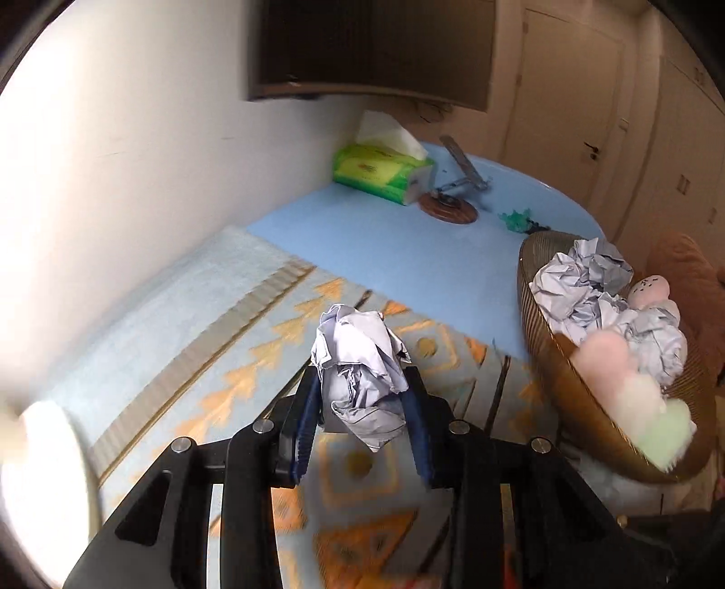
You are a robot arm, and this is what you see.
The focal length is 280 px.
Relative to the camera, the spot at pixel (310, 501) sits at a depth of 4.8 inches.
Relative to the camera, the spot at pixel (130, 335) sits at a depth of 7.1 inches.
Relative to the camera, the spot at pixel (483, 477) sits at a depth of 2.1 inches.
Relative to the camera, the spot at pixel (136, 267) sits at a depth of 8.2 inches.
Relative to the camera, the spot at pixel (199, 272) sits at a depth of 9.5 inches.
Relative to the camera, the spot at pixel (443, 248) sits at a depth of 12.0 inches.
